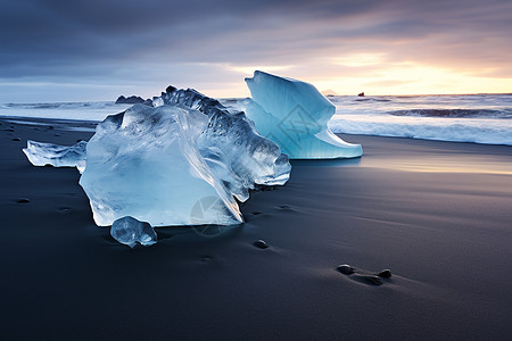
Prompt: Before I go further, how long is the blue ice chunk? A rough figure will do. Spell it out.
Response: Twenty-two centimetres

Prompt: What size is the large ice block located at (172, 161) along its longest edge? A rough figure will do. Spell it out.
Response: One hundred forty-six centimetres

